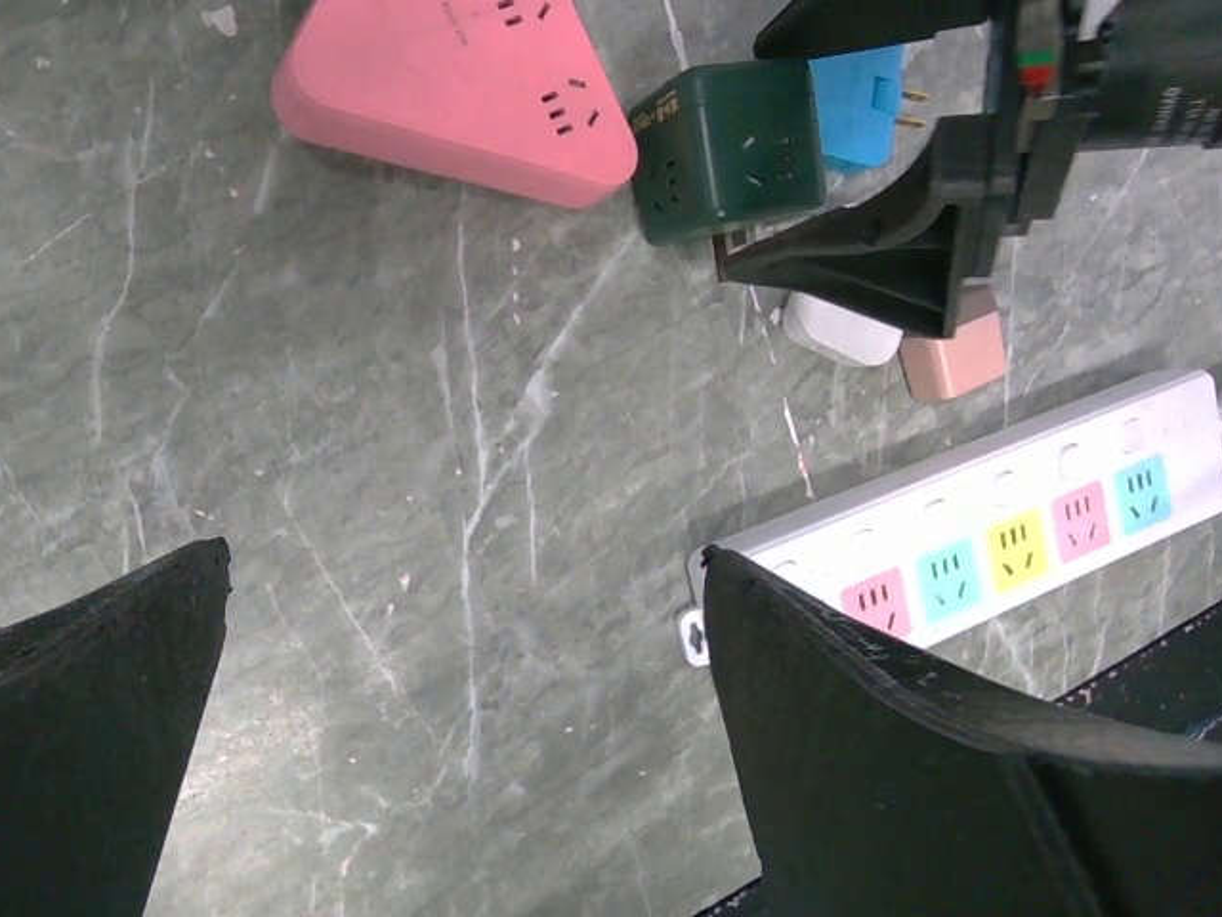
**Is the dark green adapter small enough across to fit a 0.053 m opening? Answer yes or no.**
No

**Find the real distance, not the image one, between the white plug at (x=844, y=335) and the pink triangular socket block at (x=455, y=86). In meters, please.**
~0.204 m

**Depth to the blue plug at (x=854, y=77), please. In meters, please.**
~0.360 m

